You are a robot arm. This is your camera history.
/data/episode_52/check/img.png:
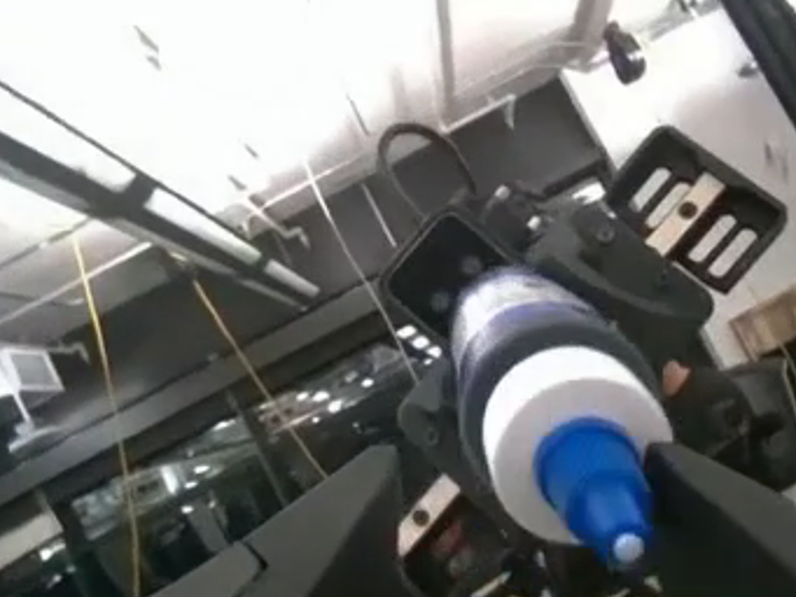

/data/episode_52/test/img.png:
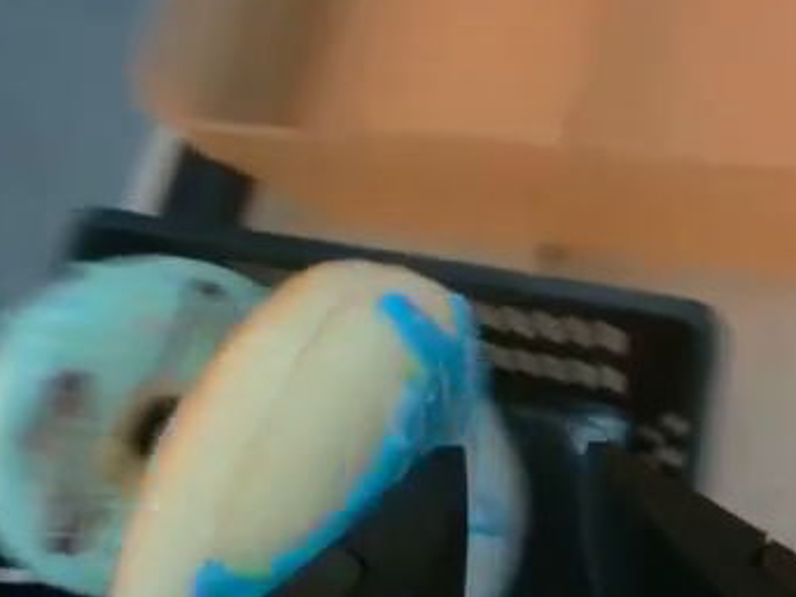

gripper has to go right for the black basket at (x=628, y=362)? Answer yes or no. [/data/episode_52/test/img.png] yes
